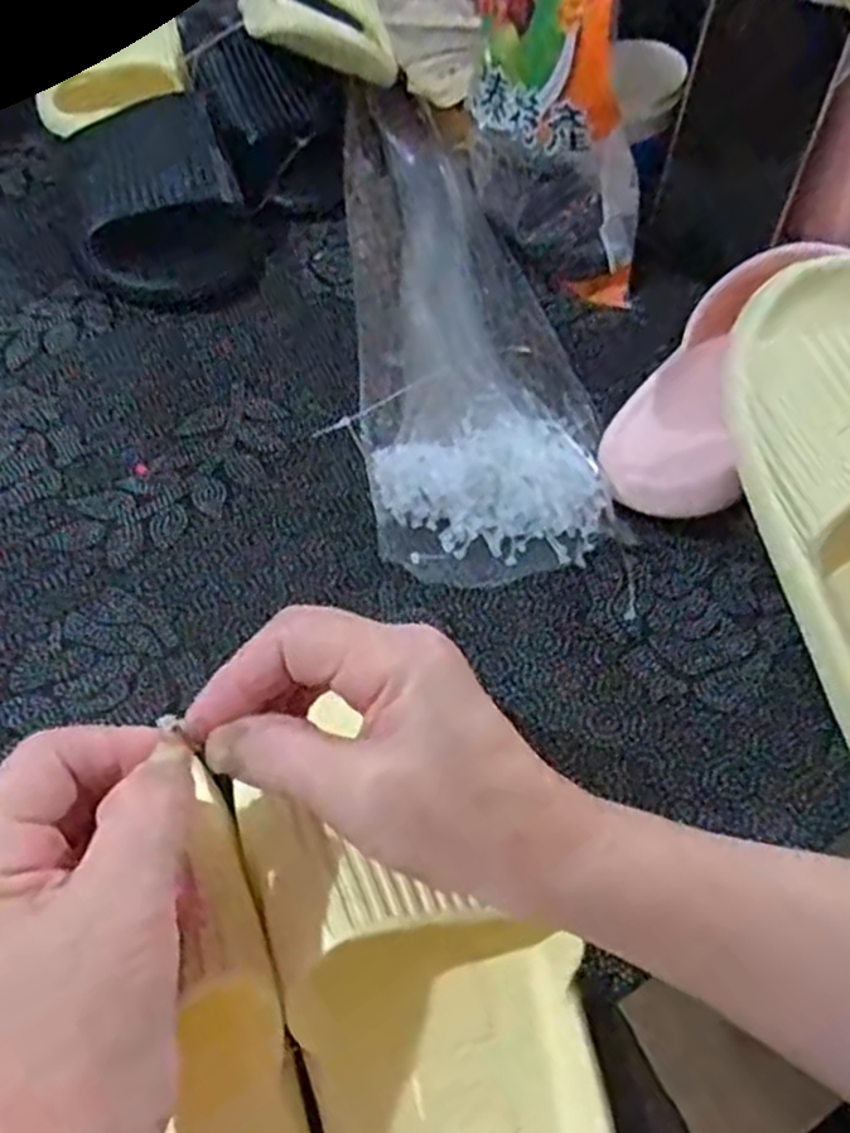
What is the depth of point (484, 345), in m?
0.522
